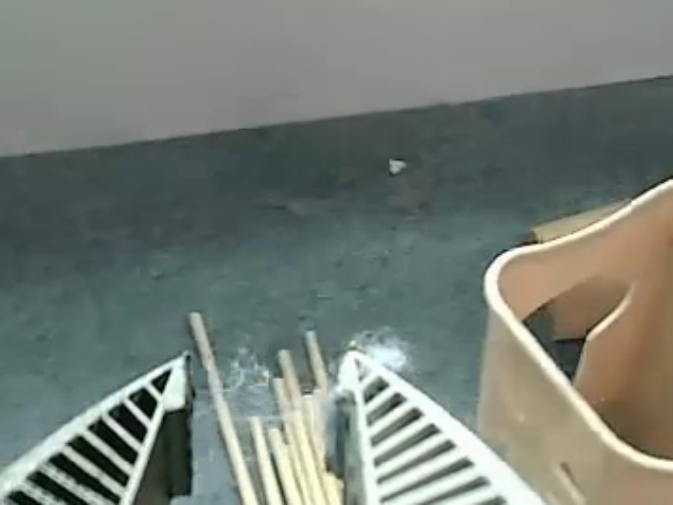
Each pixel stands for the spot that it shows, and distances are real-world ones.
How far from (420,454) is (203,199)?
411 mm

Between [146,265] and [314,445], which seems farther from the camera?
[146,265]

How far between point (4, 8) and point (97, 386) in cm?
23.2

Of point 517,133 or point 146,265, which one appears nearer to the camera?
point 146,265

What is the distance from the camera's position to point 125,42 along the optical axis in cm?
50.8

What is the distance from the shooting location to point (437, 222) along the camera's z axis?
18.97 inches

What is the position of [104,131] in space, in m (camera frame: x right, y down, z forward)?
(-0.154, -0.081, 0.556)

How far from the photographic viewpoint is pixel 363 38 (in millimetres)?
536

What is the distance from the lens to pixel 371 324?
429mm

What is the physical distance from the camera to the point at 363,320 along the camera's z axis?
0.432 meters

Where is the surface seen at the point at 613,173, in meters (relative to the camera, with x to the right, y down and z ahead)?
(0.156, -0.045, 0.507)

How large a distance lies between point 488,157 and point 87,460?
439mm

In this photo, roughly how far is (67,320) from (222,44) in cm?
19.7

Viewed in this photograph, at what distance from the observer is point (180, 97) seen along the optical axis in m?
0.546

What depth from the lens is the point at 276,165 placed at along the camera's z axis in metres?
0.524

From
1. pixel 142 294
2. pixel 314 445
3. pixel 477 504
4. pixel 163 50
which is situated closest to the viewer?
pixel 477 504

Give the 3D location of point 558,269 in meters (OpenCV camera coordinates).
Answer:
(0.064, 0.005, 0.259)

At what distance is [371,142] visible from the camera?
1.759ft

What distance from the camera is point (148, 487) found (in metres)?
0.109

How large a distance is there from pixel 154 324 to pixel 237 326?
0.144ft

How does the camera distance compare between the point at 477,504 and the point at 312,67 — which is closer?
the point at 477,504

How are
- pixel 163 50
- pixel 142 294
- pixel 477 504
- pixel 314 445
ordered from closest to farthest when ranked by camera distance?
1. pixel 477 504
2. pixel 314 445
3. pixel 142 294
4. pixel 163 50

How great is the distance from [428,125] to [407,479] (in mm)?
459
